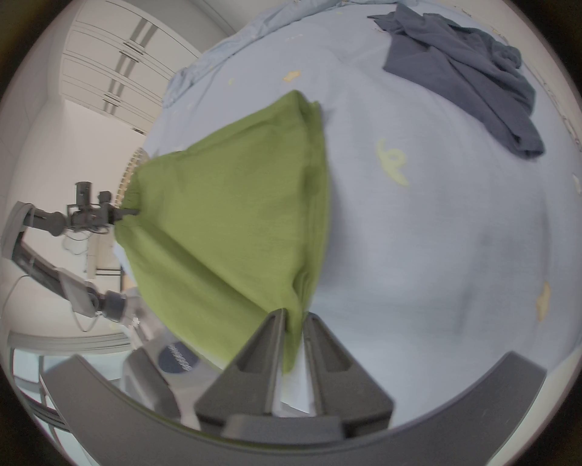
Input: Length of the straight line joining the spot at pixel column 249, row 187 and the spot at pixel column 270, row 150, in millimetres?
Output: approximately 44 millimetres
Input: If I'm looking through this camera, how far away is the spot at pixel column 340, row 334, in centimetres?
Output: approximately 11 centimetres
